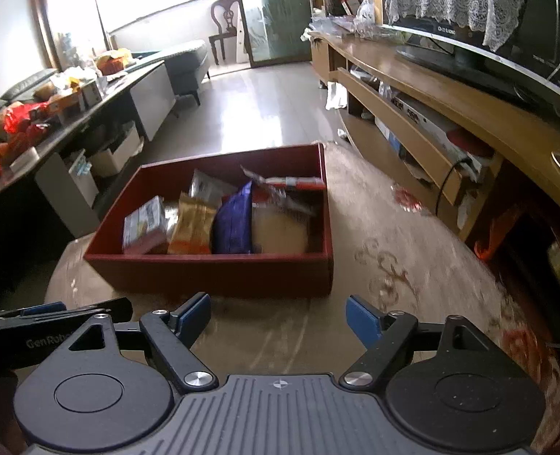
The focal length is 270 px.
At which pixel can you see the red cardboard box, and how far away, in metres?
(208,271), 0.244 metres

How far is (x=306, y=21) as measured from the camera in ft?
6.927

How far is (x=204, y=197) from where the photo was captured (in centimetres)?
33.7

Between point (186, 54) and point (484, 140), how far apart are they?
1704mm

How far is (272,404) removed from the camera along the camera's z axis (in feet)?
0.157

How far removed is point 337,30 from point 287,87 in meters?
0.743

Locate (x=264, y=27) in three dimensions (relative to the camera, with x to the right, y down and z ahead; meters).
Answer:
(-0.145, -1.959, 2.111)

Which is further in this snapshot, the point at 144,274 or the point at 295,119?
the point at 295,119

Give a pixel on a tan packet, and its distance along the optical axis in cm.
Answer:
(280, 230), 26.7 cm

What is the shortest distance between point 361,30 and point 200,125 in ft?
3.162

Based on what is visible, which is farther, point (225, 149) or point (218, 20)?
point (218, 20)

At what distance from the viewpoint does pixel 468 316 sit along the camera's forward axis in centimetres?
22.0

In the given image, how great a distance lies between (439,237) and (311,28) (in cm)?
190.4

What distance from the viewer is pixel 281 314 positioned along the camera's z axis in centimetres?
26.2

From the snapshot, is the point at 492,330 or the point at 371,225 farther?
the point at 371,225

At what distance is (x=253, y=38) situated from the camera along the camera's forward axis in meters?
2.197

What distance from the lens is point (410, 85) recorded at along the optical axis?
39.0cm

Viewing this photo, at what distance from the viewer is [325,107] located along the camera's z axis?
1322 millimetres

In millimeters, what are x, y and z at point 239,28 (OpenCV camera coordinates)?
(-443, -2208, 2377)

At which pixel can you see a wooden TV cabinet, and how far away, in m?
(443,111), 0.328 m
